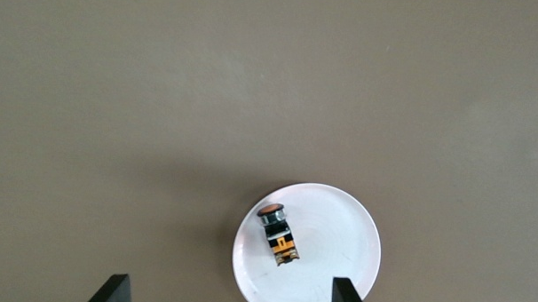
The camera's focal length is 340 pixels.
Does reaching the white plate at (335, 230) mean moving the hand left or right?
Relative to the end effector, the white plate at (335, 230) falls on the right.
